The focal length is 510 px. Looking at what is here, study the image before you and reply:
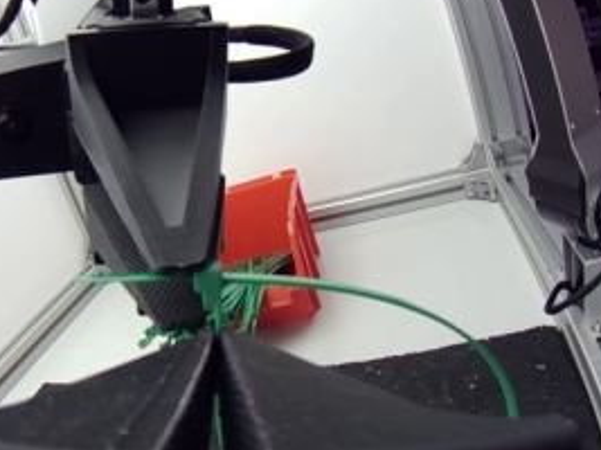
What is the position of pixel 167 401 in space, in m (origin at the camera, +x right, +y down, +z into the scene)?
(-0.016, 0.023, 0.060)

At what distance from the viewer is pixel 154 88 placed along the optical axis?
0.473 feet

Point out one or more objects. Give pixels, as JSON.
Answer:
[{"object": "tie", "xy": [392, 300]}]

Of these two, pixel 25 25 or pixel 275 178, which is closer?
pixel 275 178

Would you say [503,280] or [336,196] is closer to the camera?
[503,280]

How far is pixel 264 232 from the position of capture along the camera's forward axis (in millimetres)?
725

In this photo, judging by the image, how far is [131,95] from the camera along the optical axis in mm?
143

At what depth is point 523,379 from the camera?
14.96 inches

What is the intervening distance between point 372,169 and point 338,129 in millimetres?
84

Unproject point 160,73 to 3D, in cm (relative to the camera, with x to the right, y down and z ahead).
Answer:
(-4.1, -4.6, 14.3)

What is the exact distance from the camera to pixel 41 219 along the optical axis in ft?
2.621

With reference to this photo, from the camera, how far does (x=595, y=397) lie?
12.56 inches

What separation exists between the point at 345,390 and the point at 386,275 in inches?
22.47

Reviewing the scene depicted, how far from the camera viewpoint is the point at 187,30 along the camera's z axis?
0.466 ft

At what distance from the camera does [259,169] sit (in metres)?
0.829

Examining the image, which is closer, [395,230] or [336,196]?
[395,230]

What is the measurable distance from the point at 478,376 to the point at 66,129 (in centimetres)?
37.0

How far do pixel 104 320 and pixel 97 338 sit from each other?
5.3 centimetres
